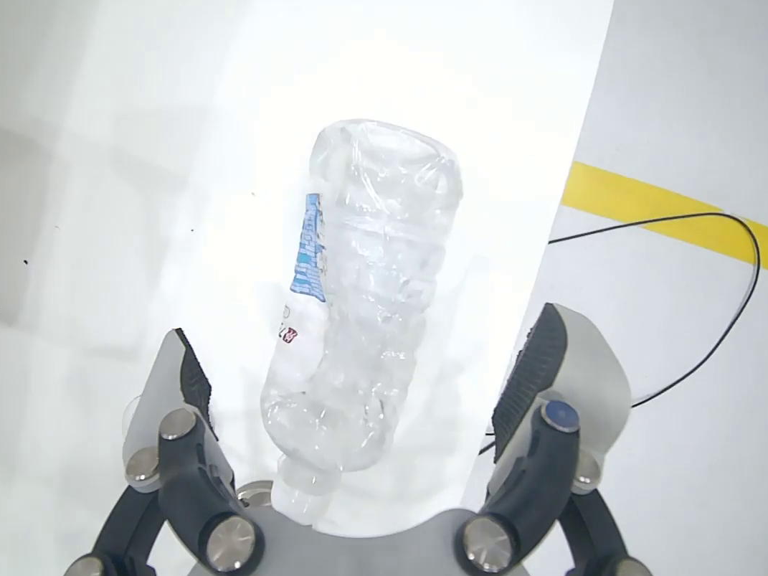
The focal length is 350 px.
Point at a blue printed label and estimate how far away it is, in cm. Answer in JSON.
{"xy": [304, 267], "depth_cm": 15.2}
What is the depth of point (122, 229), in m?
0.183
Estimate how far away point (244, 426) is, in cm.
19.7
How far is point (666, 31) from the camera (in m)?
0.744
